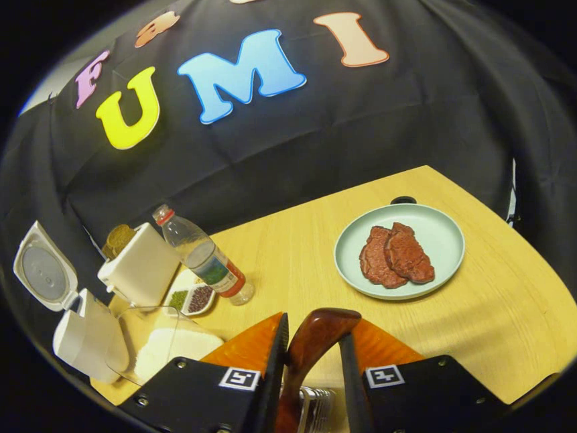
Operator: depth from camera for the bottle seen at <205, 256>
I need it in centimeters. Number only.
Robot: 29.7
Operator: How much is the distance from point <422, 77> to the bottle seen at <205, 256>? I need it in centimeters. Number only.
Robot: 74.6
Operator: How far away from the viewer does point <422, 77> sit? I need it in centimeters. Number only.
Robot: 40.8
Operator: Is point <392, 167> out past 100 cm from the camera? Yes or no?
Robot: no
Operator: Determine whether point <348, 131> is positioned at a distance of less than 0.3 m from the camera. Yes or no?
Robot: no
